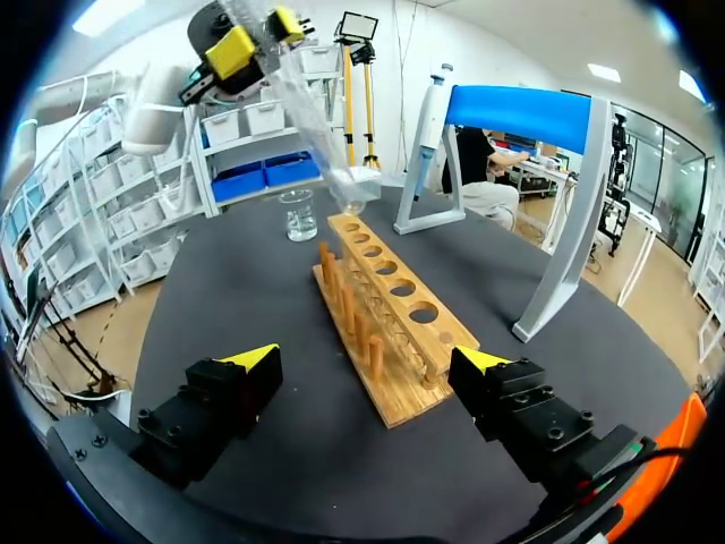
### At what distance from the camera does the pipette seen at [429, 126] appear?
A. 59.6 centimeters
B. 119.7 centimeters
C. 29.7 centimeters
C.

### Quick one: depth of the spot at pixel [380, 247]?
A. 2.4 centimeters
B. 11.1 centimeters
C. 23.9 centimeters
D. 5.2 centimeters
C.

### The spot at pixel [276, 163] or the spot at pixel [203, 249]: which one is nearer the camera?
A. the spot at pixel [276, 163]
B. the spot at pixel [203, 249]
B.

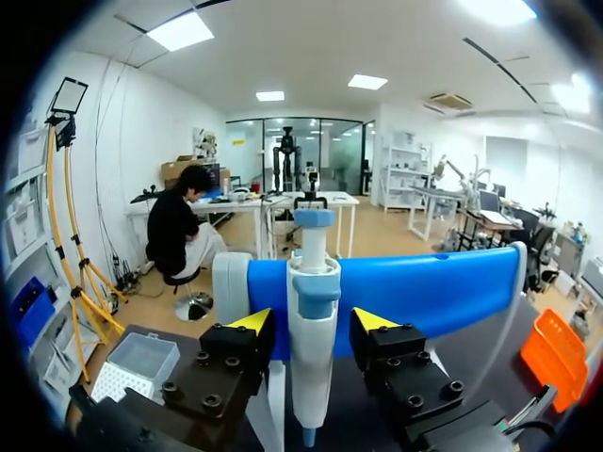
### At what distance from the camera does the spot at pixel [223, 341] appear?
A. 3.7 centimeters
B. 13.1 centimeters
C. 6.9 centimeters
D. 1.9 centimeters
C.

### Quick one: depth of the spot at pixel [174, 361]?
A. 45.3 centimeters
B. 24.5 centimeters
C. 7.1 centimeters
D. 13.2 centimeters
B.

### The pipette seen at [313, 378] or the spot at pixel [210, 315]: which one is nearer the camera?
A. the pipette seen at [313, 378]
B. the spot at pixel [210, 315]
A.

